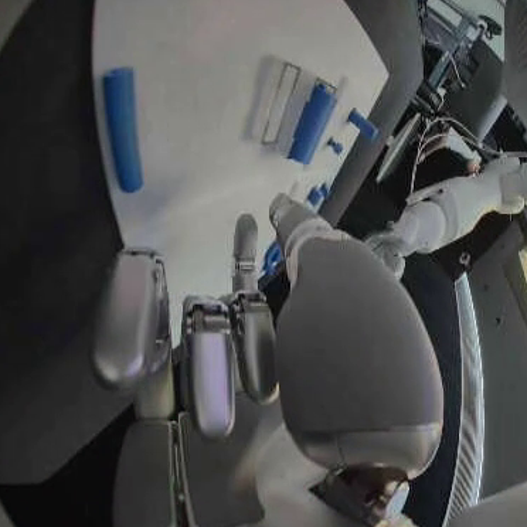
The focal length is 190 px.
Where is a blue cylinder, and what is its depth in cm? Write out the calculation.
Position in the image: (315, 118)
Edges: (296, 160), (327, 88)
Span in the image = sqrt((327 - 296)^2 + (160 - 88)^2) = 78 px
True span ≈ 6.0 cm
Distance = focal length * true span / span in the image = 190 * 6.0 / 78 = 14.6 cm
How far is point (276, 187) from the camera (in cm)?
22.7
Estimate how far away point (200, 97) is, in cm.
8.9
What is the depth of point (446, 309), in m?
1.679
